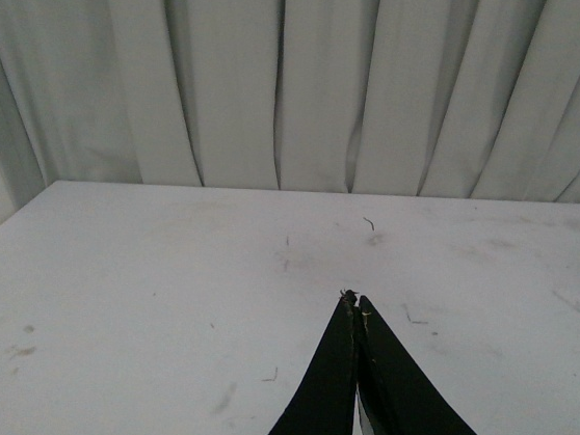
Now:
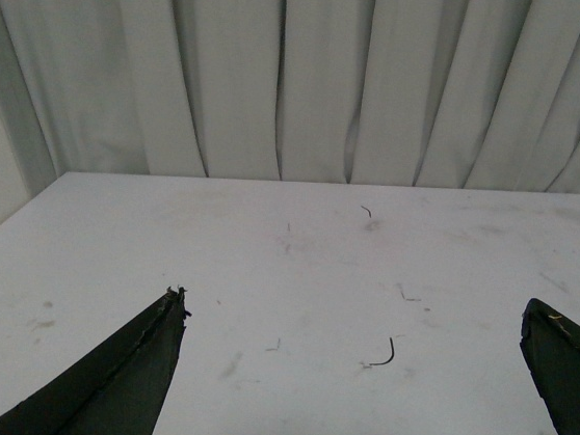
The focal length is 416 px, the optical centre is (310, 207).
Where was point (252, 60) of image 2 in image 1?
[248, 65]
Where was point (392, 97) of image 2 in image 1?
[396, 104]
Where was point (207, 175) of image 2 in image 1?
[202, 185]
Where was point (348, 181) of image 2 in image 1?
[350, 190]
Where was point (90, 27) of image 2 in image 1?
[78, 30]
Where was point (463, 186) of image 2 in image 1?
[469, 196]
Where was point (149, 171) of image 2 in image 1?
[141, 180]
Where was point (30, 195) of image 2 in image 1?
[16, 207]
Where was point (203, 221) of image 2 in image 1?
[197, 235]
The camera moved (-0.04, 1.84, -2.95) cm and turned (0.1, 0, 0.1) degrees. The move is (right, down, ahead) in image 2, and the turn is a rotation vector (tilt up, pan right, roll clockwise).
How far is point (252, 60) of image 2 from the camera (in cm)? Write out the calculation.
Same point in image 1: (248, 65)
Lens distortion: small
Without the rotation = (248, 65) rotated by (-0.1, 0, -0.1) degrees = (248, 66)
Shift in y = 66 − 60 = 6 px, too small to triangulate
Estimated depth ≈ 57.2 cm
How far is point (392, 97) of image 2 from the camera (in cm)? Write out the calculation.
Same point in image 1: (396, 104)
Lens distortion: small
Without the rotation = (396, 104) rotated by (-0.1, 0, -0.1) degrees = (396, 105)
Shift in y = 105 − 97 = 8 px, too small to triangulate
Estimated depth ≈ 59.3 cm
